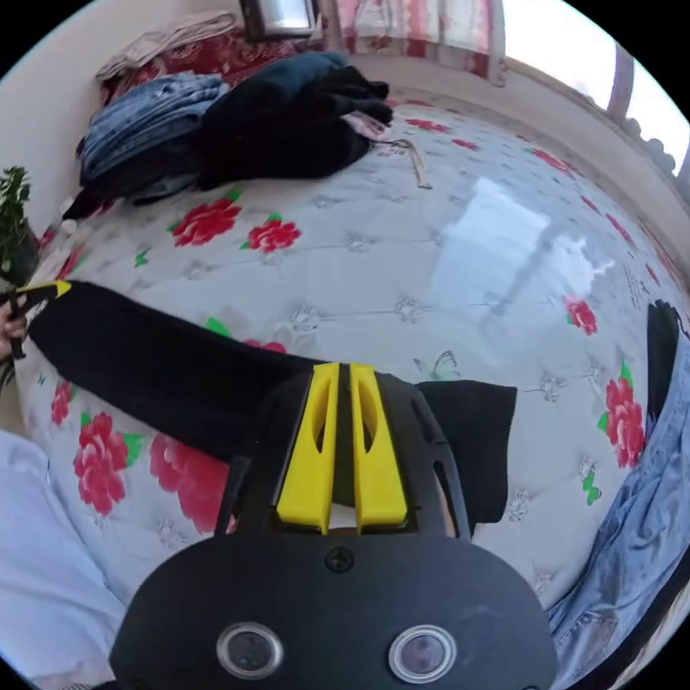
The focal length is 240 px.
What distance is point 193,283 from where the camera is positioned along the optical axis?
337 mm

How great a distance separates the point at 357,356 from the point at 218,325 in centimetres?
18.8

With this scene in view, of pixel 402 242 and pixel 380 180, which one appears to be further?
pixel 380 180

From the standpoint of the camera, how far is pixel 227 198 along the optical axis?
45.0 cm

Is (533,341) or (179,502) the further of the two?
(533,341)

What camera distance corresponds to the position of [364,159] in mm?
508

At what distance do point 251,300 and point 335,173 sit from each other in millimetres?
372

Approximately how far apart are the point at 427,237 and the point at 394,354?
22.2 centimetres

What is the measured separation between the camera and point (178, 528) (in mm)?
182

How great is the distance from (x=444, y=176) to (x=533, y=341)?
1.427 ft

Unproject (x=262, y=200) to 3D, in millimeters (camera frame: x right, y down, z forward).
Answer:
(-161, -296, 432)

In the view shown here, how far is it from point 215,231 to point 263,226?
0.329ft

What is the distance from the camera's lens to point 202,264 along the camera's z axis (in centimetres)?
35.5

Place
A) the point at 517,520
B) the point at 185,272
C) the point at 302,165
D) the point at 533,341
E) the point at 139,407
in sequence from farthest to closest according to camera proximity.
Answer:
the point at 302,165 → the point at 185,272 → the point at 533,341 → the point at 139,407 → the point at 517,520

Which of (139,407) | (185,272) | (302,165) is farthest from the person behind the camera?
(302,165)

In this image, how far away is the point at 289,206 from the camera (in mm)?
414

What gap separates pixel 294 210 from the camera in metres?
0.41

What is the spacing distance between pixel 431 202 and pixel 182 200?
581 mm

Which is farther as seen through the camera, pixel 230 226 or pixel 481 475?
pixel 230 226

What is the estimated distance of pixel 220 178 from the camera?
47.1 centimetres

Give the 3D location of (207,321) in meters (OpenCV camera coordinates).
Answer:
(-0.188, -0.036, 0.302)

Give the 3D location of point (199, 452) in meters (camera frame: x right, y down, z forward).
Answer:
(-0.161, 0.117, 0.222)

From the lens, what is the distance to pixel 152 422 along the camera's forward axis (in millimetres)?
229
